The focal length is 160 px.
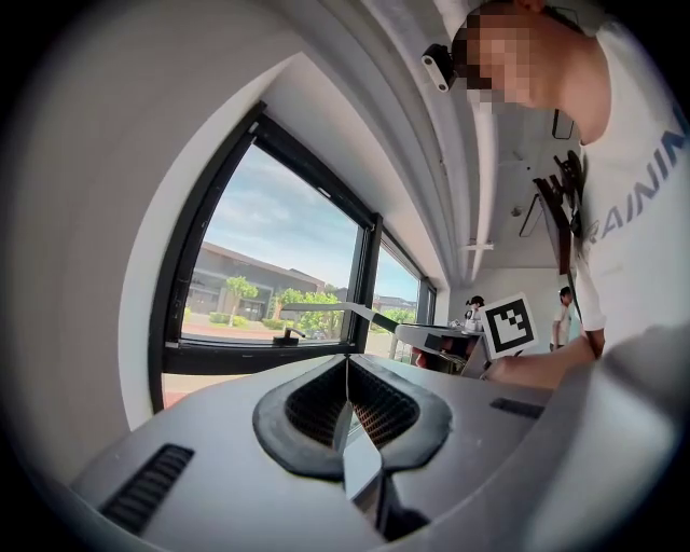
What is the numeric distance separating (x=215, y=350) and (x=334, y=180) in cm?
89.8

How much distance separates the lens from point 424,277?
236.8 cm

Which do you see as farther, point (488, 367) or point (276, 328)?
point (276, 328)

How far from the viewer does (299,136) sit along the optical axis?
578 mm

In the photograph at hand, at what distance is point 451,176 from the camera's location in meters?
0.825

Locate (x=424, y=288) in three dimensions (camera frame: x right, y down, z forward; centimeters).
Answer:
(122.6, 20.7, 244.1)

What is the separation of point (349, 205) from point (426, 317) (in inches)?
98.12

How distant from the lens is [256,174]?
557 millimetres

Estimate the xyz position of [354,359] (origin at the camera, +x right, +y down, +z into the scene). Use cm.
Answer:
(0.5, 5.4, 9.7)

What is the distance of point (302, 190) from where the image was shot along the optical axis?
742 mm

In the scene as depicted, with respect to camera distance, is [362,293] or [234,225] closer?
[234,225]

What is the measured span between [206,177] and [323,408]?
22.27 inches

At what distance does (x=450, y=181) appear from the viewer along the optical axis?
0.869m

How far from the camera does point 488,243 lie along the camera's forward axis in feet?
4.861

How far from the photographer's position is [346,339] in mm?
909

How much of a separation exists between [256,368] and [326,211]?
2.642 feet

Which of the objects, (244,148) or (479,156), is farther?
(479,156)

